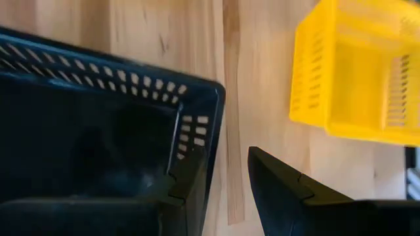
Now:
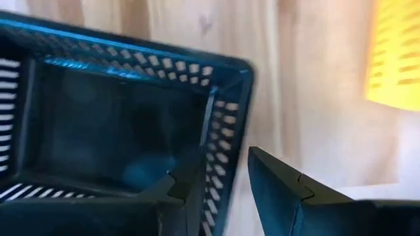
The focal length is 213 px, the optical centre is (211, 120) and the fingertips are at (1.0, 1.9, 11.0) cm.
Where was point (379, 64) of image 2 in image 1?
[298, 92]
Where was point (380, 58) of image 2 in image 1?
[299, 88]
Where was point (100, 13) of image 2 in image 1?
[56, 23]
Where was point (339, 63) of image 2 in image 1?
[271, 90]
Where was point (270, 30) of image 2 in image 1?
[218, 57]
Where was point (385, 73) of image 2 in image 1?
[302, 99]
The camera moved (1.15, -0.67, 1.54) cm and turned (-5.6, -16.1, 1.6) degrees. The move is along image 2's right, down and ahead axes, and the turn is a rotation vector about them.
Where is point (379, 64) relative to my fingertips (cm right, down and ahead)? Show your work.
Match in image 1: (298, 92)
Lens distortion: small
Corrected for the turn = (298, 92) rotated by (5.6, 16.1, -1.6) degrees = (381, 59)
Parallax in y = 59 − 64 = -5 px, too small to triangulate
Estimated depth ≈ 14.1 cm
Right of the camera ≈ 11.3 cm
Down from the camera ≈ -3.7 cm
Offset = (right, down, depth) − fingertips = (11.3, -3.7, 14.1) − (1.0, 1.9, 11.0) = (10.3, -5.6, 3.1) cm
Would the fingertips close on that exact spot? no
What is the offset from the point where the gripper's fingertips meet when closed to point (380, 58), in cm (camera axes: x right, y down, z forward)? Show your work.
Match in image 1: (299, 88)
Lens distortion: small
Corrected for the turn = (299, 88) rotated by (5.6, 16.1, -1.6) degrees = (383, 54)
Parallax in y = 54 − 58 = -4 px, too small to triangulate
Estimated depth ≈ 14.0 cm
Right of the camera ≈ 11.3 cm
Down from the camera ≈ -4.1 cm
Offset = (right, down, depth) − fingertips = (11.3, -4.1, 14.0) − (1.0, 1.9, 11.0) = (10.3, -6.0, 3.0) cm
Would the fingertips close on that exact spot? no
